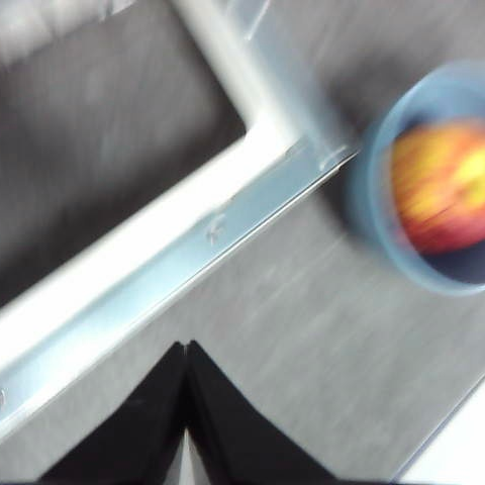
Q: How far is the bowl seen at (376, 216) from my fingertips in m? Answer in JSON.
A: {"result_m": 0.165}
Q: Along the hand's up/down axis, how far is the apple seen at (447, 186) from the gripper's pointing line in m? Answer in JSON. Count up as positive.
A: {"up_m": 0.014}
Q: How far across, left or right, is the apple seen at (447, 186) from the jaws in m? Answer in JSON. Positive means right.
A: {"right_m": 0.135}
